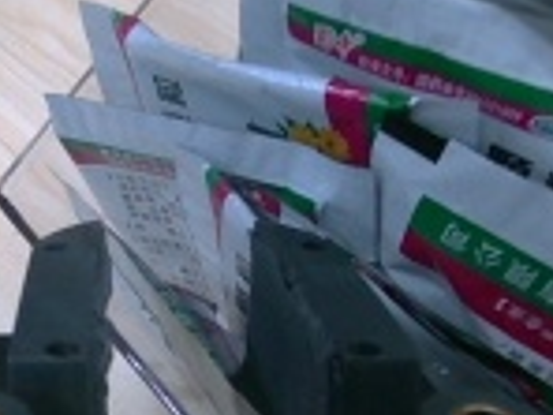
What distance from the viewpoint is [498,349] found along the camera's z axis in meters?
0.130

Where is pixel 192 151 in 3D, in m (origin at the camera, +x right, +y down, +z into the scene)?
(-0.016, -0.010, 0.147)

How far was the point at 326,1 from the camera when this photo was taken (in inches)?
5.04

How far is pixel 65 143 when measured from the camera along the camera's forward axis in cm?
16.5

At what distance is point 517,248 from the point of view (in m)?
0.122

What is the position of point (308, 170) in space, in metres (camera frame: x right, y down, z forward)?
(0.004, -0.006, 0.136)

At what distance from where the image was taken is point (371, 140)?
5.10 inches

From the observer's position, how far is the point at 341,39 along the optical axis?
0.130 meters

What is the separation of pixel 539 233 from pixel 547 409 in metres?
0.029

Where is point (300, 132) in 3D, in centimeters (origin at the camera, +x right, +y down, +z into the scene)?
(0.3, -1.2, 13.8)

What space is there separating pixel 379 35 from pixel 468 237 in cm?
3.2

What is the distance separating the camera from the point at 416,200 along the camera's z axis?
12.7 cm

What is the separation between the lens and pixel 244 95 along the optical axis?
13.9 cm

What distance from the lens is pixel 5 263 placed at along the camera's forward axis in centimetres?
25.6

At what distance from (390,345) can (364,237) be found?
0.176ft

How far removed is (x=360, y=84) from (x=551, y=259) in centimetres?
3.8

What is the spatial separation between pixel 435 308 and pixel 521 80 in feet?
0.114
